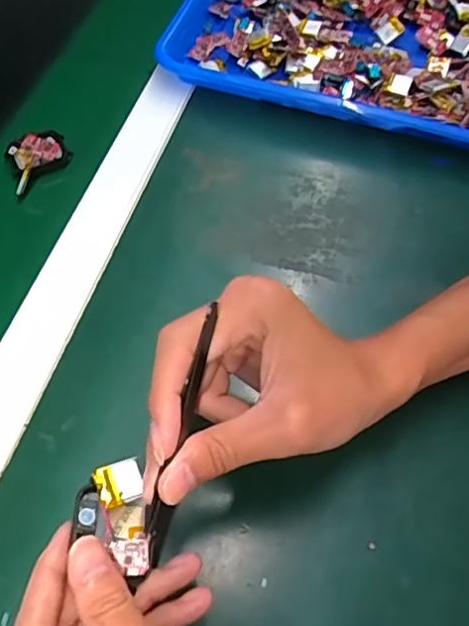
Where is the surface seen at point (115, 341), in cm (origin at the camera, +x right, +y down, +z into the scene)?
(-7.7, 1.8, 36.8)

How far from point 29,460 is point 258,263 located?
0.198 metres

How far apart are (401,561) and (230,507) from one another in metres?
0.094

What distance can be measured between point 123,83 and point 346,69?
20.4cm

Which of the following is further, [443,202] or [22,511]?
[443,202]

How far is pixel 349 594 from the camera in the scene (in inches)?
11.84

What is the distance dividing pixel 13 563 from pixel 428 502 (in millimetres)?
230

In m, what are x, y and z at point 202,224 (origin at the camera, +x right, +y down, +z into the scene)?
(-0.024, -0.065, 0.426)

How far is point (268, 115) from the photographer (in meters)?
0.504

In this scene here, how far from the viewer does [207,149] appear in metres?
0.467

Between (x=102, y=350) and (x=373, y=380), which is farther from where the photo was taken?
(x=102, y=350)

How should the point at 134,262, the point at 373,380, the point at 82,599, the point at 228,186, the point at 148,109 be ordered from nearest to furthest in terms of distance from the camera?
the point at 82,599 → the point at 373,380 → the point at 134,262 → the point at 228,186 → the point at 148,109

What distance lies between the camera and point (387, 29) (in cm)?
53.9

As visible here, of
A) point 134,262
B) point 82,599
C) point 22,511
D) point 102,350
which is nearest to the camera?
point 82,599

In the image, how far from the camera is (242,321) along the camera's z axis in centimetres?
25.1

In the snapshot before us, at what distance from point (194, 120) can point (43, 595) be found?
381 mm

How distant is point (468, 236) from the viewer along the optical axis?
1.436ft

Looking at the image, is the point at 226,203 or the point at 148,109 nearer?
the point at 226,203

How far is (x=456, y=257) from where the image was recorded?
1.401 feet

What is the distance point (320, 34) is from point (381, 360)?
377 millimetres

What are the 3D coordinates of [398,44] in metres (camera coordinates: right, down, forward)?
(0.144, -0.239, 0.522)

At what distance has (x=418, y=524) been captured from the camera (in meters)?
0.324

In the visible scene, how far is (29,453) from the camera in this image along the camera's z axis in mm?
328
